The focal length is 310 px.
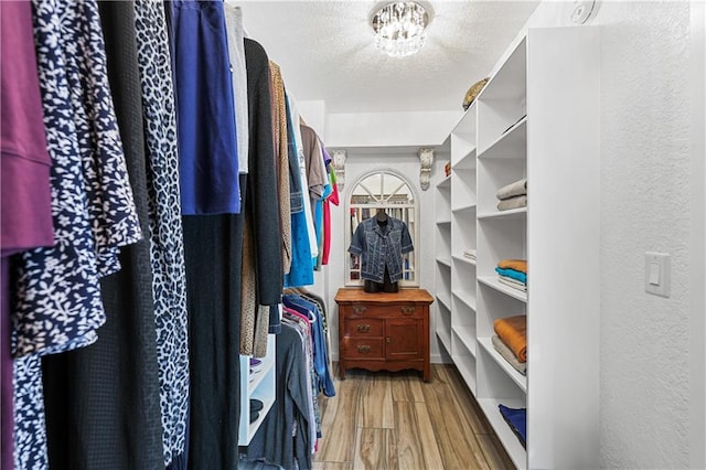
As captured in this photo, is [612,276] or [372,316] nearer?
[612,276]

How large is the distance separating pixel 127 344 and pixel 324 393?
73.5 inches

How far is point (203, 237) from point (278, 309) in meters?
0.36

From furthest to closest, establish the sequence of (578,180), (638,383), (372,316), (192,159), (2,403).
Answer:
(372,316)
(578,180)
(638,383)
(192,159)
(2,403)

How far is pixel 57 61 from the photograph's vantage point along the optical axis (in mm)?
341

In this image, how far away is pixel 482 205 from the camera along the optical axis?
1836mm

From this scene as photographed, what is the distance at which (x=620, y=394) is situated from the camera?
109cm

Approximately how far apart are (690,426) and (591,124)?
100 centimetres

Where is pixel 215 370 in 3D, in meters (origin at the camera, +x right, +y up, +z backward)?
(-0.34, -0.34, -0.78)

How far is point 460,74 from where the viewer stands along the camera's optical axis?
225cm

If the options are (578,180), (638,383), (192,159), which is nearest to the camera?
(192,159)

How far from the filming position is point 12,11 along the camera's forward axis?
0.31 m

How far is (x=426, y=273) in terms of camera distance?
320 centimetres

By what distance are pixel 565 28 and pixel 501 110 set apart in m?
0.59

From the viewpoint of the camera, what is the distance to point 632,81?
3.36 feet

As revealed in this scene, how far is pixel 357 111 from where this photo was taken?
2953mm

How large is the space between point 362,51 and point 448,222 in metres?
1.65

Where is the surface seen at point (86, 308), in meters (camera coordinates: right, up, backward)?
(-0.29, -0.08, -0.34)

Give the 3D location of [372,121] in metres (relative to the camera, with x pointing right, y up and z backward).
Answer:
(0.18, 1.07, -2.96)

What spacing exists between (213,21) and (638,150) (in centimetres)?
128

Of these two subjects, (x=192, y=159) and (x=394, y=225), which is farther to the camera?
(x=394, y=225)

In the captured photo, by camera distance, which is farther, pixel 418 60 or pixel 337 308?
pixel 337 308

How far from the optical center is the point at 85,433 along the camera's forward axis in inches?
16.1
